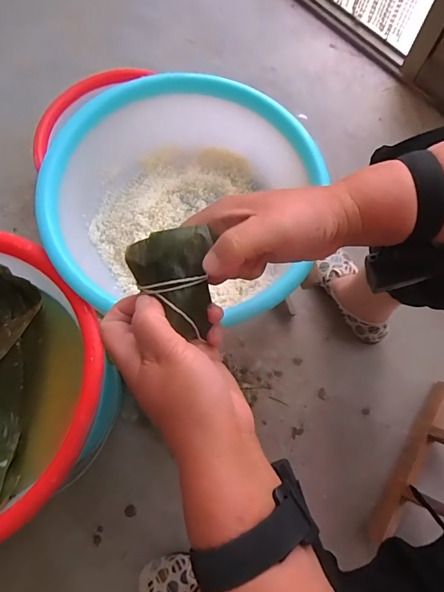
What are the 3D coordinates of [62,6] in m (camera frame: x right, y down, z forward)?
(-0.433, -0.788, 1.063)

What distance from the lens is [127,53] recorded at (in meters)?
1.013

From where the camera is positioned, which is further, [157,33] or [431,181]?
[157,33]

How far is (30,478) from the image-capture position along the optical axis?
0.477 metres

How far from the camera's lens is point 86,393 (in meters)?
0.446

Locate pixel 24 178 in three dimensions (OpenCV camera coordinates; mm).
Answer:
(-451, -267, 888)

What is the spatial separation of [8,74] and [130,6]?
1.202ft

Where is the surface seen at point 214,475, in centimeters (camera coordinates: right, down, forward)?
(-0.4, 10.2, 21.9)

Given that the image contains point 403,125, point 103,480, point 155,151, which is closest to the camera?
point 155,151

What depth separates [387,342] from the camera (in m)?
0.789

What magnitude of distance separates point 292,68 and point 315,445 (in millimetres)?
895

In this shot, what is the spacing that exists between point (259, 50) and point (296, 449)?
94.7cm

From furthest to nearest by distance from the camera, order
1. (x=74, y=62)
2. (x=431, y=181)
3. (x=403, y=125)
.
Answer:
(x=74, y=62) > (x=403, y=125) > (x=431, y=181)

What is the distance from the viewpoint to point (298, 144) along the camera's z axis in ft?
1.755

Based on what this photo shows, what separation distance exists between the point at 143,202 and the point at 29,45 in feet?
2.707

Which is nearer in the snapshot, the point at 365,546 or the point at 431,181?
the point at 431,181

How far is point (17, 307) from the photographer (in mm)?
526

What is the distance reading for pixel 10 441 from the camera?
46.1 centimetres

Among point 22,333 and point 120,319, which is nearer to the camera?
point 120,319

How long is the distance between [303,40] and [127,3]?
18.31 inches

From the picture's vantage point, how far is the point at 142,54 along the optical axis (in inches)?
39.19

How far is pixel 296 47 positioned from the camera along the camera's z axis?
3.224 ft

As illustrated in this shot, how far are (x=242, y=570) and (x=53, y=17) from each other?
133.5cm
